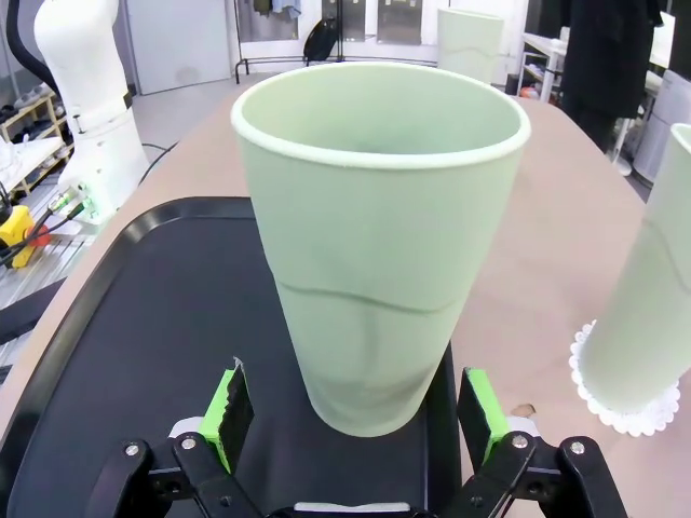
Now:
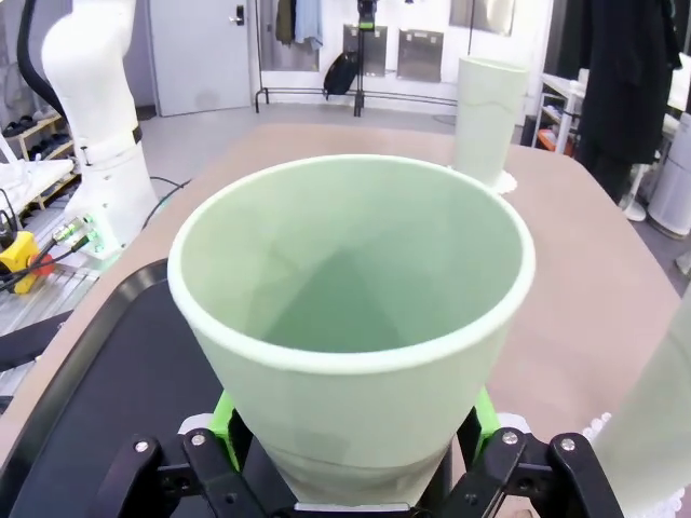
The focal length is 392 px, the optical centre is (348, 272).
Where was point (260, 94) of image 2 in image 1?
[240, 65]
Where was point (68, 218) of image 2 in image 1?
[62, 188]
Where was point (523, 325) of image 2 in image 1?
[510, 244]
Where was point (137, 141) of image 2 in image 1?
[128, 107]
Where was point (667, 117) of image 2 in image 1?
[650, 74]
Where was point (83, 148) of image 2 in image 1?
[76, 116]
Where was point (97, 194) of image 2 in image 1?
[91, 161]
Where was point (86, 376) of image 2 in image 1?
[96, 314]
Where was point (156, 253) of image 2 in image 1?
[159, 198]
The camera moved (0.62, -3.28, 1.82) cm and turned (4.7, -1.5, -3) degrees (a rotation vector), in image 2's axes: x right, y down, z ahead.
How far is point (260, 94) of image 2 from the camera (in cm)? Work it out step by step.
Same point in image 1: (240, 65)
Lens distortion: too large to triangulate
Estimated depth ≈ 368.2 cm
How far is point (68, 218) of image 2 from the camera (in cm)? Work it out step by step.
Same point in image 1: (62, 188)
Lens distortion: too large to triangulate
Estimated depth ≈ 54.3 cm
